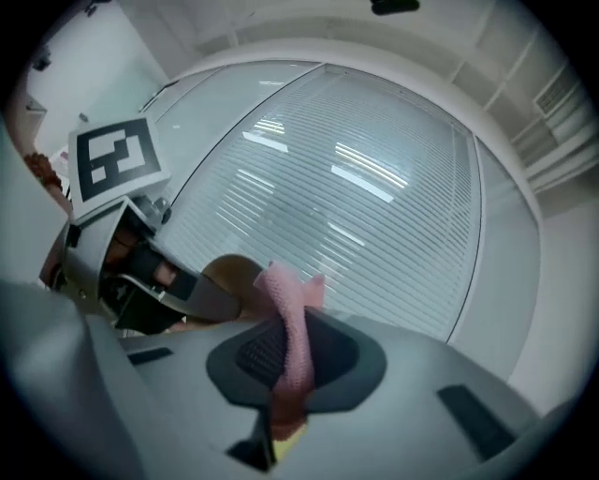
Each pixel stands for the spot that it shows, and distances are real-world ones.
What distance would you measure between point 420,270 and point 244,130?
77.7cm

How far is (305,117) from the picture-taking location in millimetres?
451

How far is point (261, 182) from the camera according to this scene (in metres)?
0.412

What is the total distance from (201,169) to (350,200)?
1.801 ft

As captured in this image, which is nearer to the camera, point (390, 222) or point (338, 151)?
point (390, 222)

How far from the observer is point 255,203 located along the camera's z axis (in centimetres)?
40.2

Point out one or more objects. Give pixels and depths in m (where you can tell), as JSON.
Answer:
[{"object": "bowl", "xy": [235, 276]}, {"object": "cloth", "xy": [291, 328], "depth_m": 0.087}]

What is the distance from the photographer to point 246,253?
38.0 centimetres

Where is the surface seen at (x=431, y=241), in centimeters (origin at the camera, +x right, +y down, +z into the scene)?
(38.7, 0.7, 32.9)

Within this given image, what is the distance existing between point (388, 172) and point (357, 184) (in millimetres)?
125

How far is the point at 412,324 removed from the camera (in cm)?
29.2

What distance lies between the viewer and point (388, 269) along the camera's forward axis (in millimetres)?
333

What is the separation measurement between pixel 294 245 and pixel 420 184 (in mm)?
454

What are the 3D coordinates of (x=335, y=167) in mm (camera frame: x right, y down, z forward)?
(107, -220, 400)

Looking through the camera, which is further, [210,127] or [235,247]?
[210,127]

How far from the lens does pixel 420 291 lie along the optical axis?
308mm

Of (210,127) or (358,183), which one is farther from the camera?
(210,127)

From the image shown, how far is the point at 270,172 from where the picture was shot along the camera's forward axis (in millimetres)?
416
